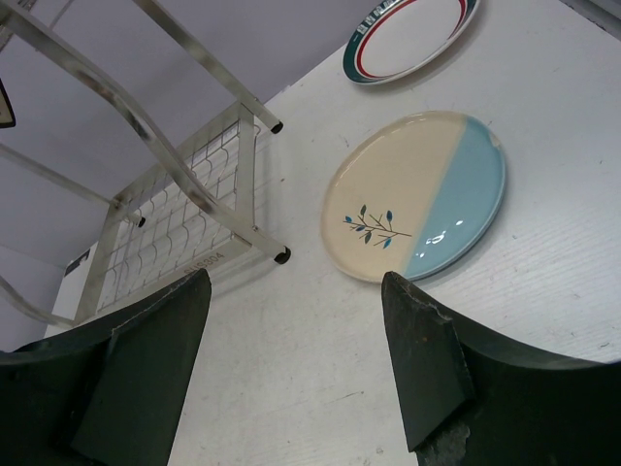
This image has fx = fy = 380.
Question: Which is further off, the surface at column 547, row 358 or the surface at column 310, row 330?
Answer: The surface at column 310, row 330.

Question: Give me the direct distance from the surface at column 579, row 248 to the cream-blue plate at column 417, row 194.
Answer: 151mm.

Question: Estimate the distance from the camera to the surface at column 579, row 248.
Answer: 284mm.

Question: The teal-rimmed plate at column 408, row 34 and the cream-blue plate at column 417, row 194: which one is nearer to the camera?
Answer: The cream-blue plate.

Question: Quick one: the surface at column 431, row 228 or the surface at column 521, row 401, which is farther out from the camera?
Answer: The surface at column 431, row 228.

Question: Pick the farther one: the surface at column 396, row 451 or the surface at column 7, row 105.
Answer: The surface at column 7, row 105.

